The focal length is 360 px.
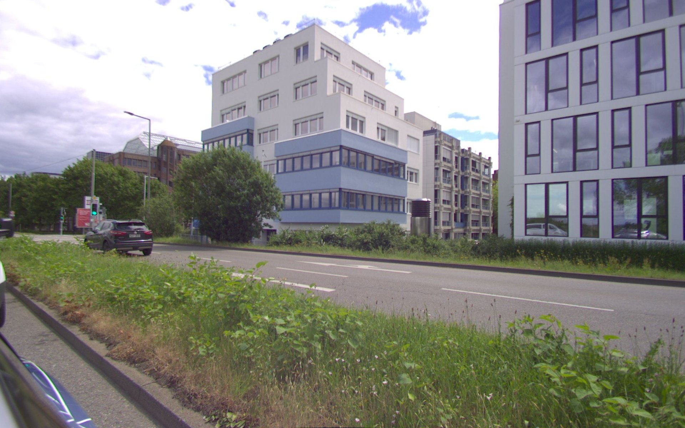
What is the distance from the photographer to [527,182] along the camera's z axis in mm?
20721

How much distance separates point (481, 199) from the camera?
72.8 m

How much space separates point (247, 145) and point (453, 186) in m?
37.5

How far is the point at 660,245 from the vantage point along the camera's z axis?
53.6 ft

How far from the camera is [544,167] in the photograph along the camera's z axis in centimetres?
2019

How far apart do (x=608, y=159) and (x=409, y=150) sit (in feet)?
81.2

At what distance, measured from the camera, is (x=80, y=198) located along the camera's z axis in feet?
243

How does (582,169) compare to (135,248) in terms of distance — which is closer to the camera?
(135,248)

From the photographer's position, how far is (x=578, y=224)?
62.6ft

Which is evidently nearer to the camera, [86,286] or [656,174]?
[86,286]

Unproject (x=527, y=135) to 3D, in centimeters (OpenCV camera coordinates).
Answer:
(1120, -440, 2093)

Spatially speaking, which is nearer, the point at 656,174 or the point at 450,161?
the point at 656,174

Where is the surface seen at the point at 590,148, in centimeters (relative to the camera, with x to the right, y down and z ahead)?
(1347, -334, 1889)

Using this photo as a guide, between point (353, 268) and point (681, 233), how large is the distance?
16313 millimetres

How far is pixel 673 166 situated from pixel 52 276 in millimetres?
23523

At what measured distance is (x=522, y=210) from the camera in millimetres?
20883

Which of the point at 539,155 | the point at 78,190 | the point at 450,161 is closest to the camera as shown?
the point at 539,155

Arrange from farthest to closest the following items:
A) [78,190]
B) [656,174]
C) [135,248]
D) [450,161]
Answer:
[78,190] > [450,161] > [656,174] > [135,248]

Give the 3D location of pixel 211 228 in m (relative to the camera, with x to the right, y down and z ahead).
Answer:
(-7.79, 0.96, 21.98)

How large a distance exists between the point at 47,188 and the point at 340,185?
67243 mm

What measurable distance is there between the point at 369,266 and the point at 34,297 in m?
8.60

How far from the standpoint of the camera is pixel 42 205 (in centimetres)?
6845

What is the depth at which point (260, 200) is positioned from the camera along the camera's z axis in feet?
67.9
